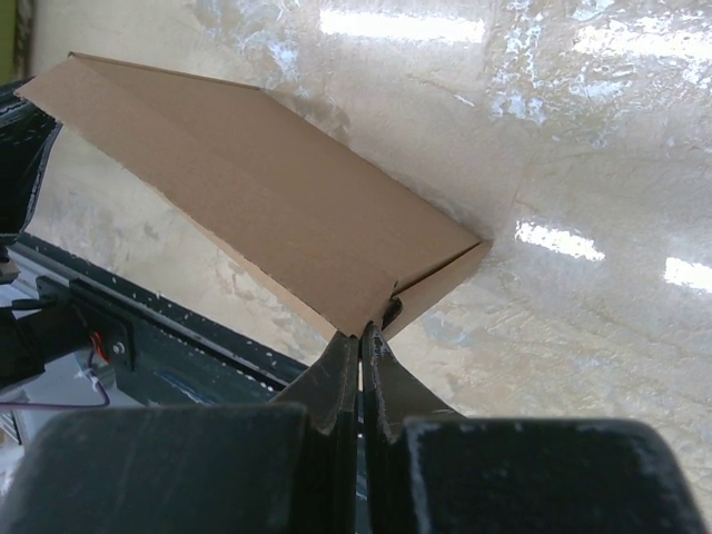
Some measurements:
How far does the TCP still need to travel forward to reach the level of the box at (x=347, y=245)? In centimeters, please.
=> Approx. 3.2 cm.
